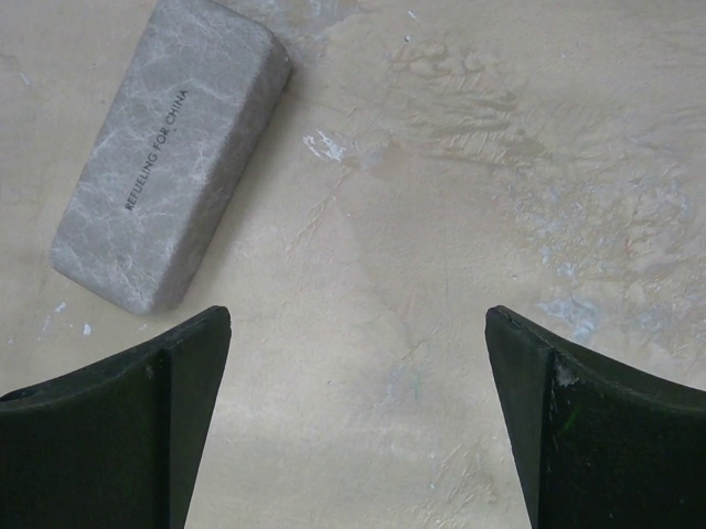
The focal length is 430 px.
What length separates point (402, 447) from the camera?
240mm

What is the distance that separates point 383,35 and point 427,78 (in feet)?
0.112

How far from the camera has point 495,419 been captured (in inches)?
9.19

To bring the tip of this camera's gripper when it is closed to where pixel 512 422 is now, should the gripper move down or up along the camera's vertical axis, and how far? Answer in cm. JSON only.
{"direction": "down", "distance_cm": 2.9}

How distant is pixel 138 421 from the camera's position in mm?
89

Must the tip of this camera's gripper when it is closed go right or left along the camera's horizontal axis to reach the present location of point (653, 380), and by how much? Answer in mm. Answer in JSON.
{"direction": "right", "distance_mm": 60}

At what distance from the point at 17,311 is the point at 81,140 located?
0.374 ft

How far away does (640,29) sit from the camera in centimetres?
21.8

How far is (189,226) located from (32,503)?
16.7 cm

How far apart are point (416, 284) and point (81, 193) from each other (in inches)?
7.14

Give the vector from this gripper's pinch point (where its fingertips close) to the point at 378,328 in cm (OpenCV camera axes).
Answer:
(1.1, 1.7, 9.0)

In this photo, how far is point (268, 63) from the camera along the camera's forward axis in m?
0.211

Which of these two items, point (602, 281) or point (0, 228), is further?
point (0, 228)

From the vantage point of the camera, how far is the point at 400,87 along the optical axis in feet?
0.765

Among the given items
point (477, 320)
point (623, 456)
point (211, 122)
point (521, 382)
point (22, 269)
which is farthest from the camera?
point (22, 269)

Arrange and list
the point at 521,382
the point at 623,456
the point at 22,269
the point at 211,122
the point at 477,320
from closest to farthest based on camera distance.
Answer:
the point at 623,456 → the point at 521,382 → the point at 211,122 → the point at 477,320 → the point at 22,269

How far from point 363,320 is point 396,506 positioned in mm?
107

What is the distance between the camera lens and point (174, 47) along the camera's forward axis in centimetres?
21.2

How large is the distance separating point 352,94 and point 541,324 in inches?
6.32

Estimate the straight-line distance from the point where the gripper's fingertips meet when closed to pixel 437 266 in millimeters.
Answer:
97

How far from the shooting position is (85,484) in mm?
73

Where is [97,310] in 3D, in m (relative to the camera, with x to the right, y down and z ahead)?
(-0.159, 0.024, 0.260)

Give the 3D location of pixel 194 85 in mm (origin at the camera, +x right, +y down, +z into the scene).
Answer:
(-81, -91, 211)

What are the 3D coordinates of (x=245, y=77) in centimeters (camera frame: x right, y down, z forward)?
(-5.6, -9.3, 20.8)

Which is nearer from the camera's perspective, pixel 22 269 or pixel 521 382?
pixel 521 382

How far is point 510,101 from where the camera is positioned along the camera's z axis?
0.227m

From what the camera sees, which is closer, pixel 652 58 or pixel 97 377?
pixel 97 377
